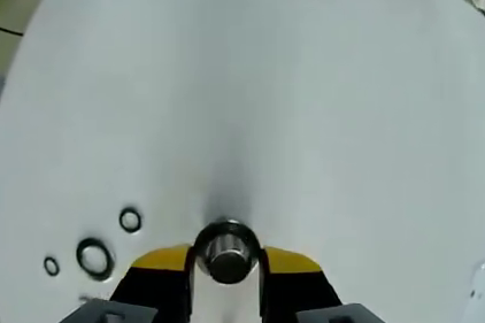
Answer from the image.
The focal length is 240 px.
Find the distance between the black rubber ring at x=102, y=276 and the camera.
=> 15.3 cm
